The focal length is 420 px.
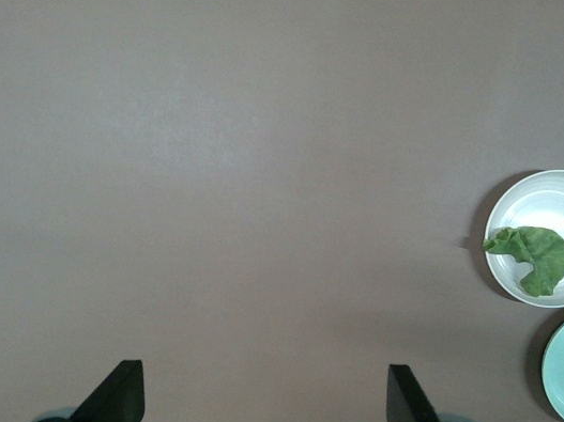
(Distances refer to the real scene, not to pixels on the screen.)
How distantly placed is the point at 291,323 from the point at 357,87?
0.364m

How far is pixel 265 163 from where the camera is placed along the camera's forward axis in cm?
61.7

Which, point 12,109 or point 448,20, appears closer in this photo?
point 448,20

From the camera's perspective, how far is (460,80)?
0.596 metres

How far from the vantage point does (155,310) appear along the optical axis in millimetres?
635

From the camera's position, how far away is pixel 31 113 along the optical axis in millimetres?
633

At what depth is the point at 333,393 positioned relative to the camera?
0.624m

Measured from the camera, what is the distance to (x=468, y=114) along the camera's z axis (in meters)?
0.597

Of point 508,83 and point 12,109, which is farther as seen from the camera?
point 12,109

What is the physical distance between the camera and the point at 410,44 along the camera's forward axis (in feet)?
1.961

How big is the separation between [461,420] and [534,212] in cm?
33.5

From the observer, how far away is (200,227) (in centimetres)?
62.7

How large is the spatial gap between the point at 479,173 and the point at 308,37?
0.318 meters

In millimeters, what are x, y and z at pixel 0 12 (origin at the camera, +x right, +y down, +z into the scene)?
(-414, -292, 629)

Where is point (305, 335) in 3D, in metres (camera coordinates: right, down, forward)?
(0.036, 0.191, 0.624)

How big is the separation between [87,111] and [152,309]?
0.313 metres
